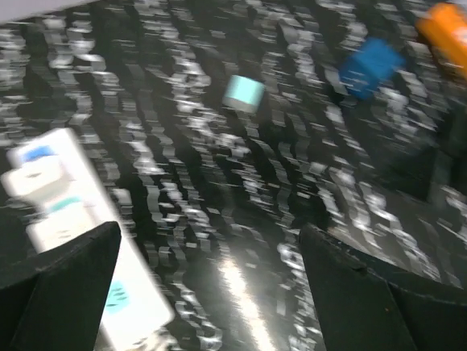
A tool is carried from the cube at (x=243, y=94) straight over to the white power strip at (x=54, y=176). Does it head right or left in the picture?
Left
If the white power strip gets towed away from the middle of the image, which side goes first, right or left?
Left
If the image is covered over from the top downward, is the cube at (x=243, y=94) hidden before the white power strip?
Yes
